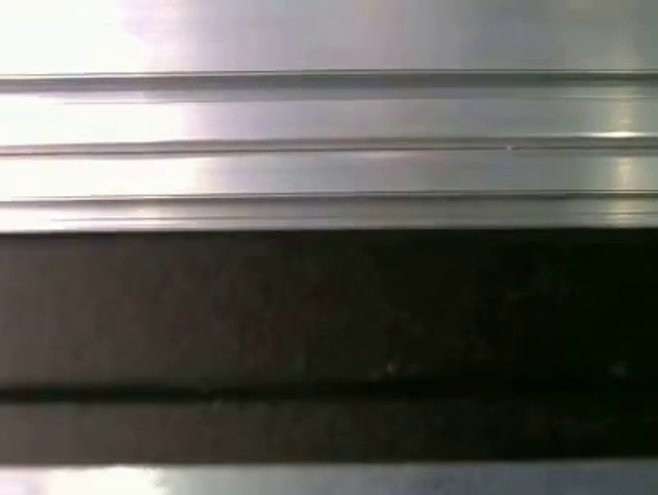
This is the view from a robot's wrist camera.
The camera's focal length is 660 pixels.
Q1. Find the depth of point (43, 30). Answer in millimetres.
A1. 227 mm

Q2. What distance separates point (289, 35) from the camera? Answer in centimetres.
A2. 21.9 cm

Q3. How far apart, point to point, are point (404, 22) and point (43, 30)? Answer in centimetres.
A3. 11.7 cm

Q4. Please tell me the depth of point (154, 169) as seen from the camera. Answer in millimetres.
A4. 223 mm

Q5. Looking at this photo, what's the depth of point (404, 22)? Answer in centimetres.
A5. 21.6 cm

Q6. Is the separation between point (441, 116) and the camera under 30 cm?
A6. yes

